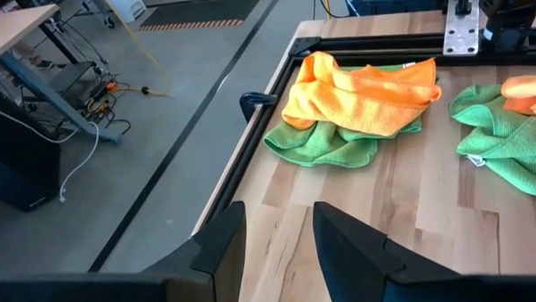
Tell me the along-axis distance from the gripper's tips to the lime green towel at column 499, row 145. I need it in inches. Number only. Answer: 10.0
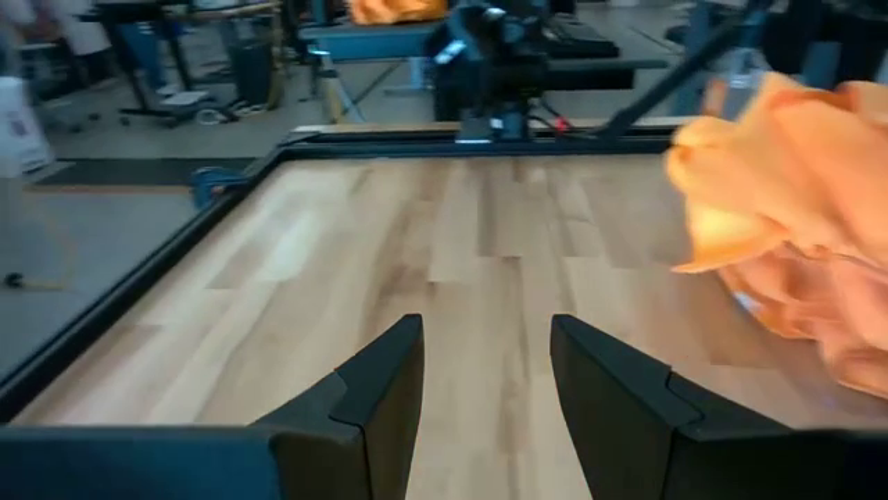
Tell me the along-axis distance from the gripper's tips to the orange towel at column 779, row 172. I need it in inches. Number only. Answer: 8.1
